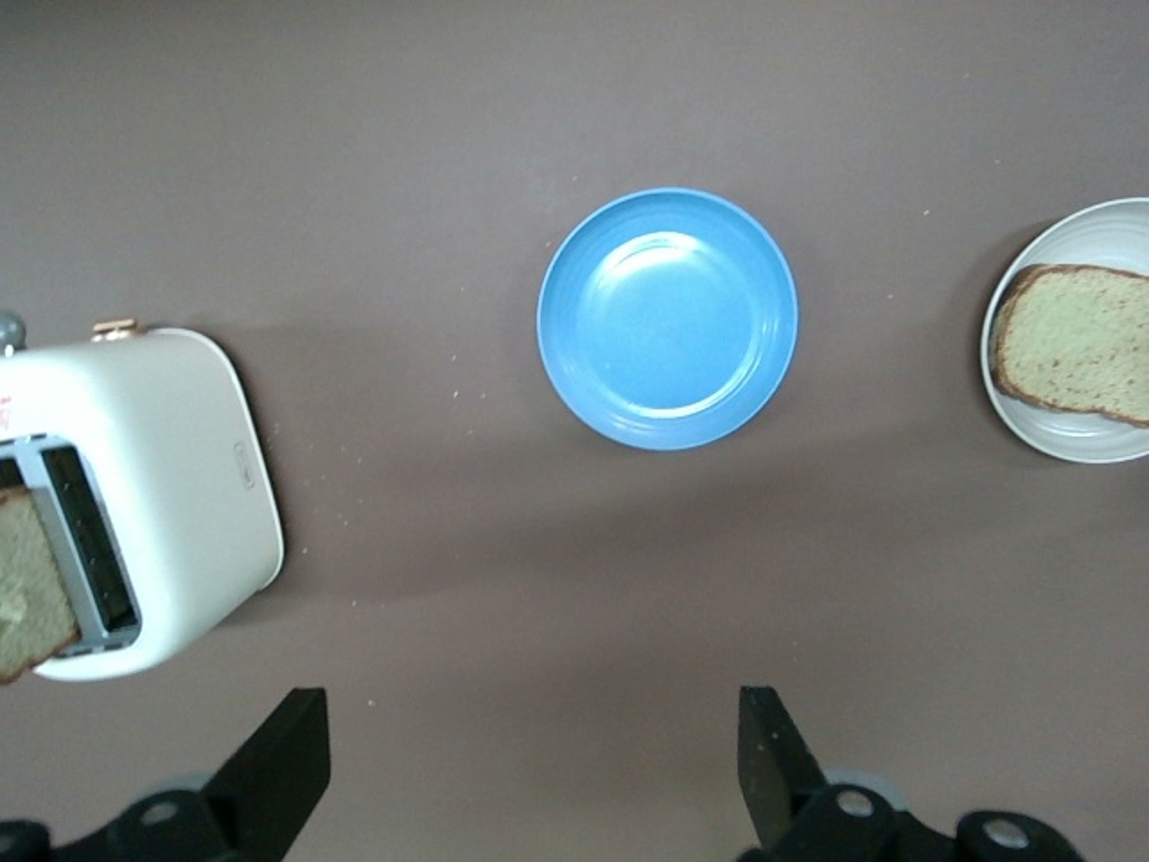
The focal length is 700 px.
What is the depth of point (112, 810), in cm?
68.5
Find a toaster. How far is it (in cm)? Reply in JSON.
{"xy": [130, 439], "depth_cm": 44.0}
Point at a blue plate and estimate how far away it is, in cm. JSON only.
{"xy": [668, 300], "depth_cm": 54.5}
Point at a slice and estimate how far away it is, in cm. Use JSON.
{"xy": [1070, 324], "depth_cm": 52.0}
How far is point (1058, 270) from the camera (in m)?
0.513
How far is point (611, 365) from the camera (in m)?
0.558
